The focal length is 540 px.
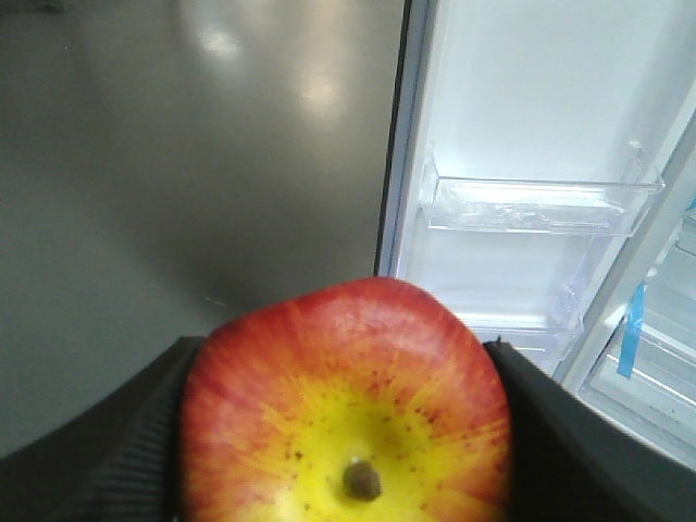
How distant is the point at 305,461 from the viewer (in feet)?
0.303

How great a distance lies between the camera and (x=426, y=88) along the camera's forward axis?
60.7 cm

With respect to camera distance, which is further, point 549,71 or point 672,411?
point 672,411

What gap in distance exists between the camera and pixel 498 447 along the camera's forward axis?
9.5 centimetres

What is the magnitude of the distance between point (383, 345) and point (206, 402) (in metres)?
0.033

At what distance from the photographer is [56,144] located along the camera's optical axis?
74.67 inches

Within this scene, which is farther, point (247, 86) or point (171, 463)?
point (247, 86)

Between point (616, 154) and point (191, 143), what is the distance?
1544mm

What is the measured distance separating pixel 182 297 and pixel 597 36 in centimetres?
115.9

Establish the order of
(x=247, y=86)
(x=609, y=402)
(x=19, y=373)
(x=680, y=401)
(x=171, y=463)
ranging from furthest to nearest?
(x=247, y=86) > (x=19, y=373) > (x=609, y=402) > (x=680, y=401) > (x=171, y=463)

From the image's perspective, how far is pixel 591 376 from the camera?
1.143 meters

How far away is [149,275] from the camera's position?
1488 millimetres

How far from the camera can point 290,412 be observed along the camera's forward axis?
93mm

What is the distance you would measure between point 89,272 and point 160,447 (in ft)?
5.184

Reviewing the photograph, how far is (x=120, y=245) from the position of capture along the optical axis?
157.6cm

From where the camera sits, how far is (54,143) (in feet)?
6.240

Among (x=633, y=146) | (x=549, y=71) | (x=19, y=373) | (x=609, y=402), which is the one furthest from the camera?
(x=19, y=373)

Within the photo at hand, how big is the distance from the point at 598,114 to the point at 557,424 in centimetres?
66.6

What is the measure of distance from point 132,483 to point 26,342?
1505mm

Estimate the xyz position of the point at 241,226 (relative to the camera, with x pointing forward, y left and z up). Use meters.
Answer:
(1.636, 0.317, 0.051)

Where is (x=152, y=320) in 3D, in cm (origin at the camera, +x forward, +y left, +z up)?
(137.3, 49.2, -19.6)

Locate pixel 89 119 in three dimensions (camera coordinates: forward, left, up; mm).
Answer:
(1992, 943, 459)

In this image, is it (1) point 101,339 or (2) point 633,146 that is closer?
(2) point 633,146
